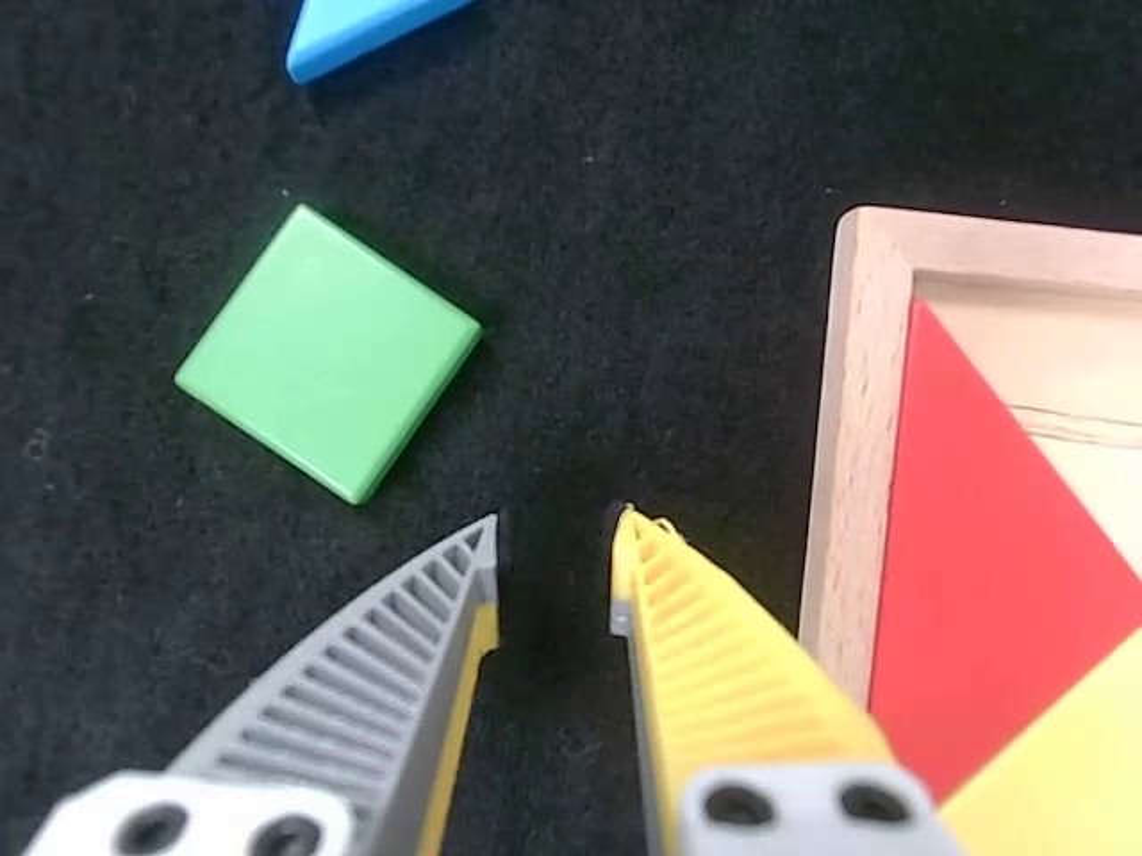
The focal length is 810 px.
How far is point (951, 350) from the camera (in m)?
0.138
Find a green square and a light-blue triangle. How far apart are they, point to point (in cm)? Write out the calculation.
Green square: at (327, 352), depth ≈ 12.7 cm
Light-blue triangle: at (368, 27), depth ≈ 13.1 cm
Gap across the image ≈ 5.3 cm
Depth gap = 13.1 - 12.7 = 0.4 cm
Straight-line distance = √(gap across the image² + depth gap²) = √(5.3² + 0.4²) = 5.3 cm
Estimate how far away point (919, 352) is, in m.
0.137
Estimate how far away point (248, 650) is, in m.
0.134
